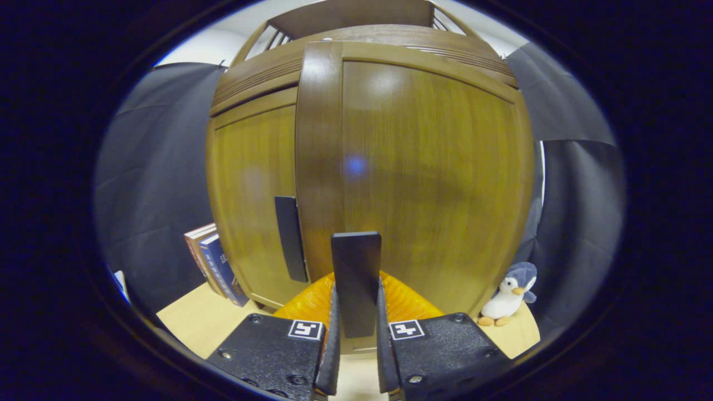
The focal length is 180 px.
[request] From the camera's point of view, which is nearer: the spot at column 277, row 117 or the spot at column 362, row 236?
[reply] Comparing the spot at column 277, row 117 and the spot at column 362, row 236, the smaller distance from the camera belongs to the spot at column 362, row 236.
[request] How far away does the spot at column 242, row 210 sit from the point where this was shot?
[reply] The camera is separated from the spot at column 242, row 210 by 27.1 cm.
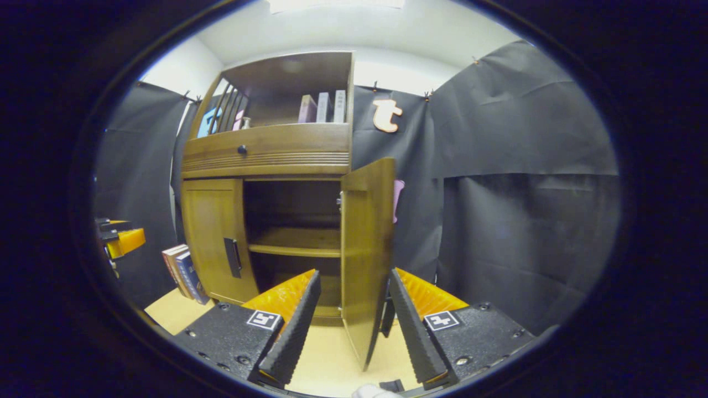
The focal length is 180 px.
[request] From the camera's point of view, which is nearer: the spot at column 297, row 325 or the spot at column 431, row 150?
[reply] Comparing the spot at column 297, row 325 and the spot at column 431, row 150, the smaller distance from the camera belongs to the spot at column 297, row 325.
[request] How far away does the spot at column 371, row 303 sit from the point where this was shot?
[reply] The camera is separated from the spot at column 371, row 303 by 17.1 cm.
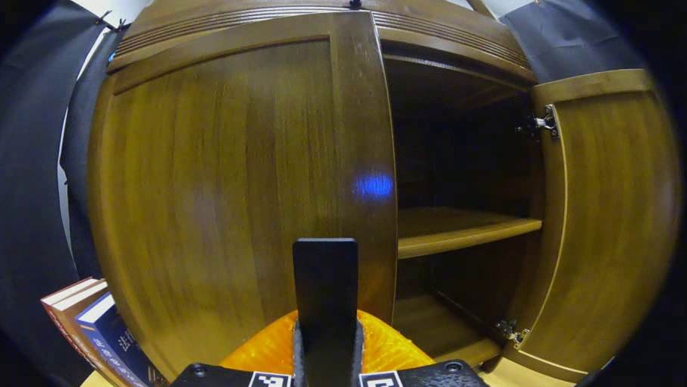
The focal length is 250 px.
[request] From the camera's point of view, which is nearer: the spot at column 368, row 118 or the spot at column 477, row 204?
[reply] Comparing the spot at column 368, row 118 and the spot at column 477, row 204, the smaller distance from the camera belongs to the spot at column 368, row 118.
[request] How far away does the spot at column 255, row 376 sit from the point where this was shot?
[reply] The camera is separated from the spot at column 255, row 376 by 5.9 cm.
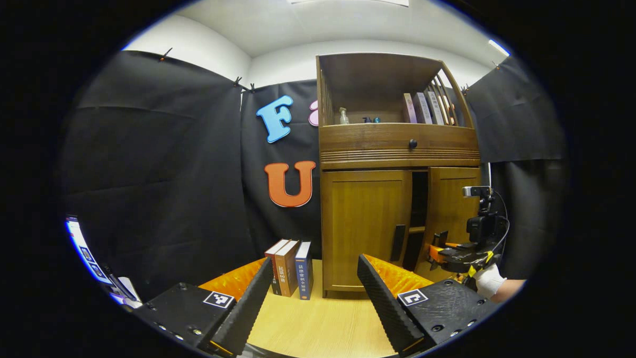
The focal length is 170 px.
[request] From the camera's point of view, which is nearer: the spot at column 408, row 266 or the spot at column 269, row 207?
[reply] Comparing the spot at column 408, row 266 and the spot at column 269, row 207, the smaller distance from the camera belongs to the spot at column 408, row 266.
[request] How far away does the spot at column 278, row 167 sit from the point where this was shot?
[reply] The camera is separated from the spot at column 278, row 167 by 97.2 cm.
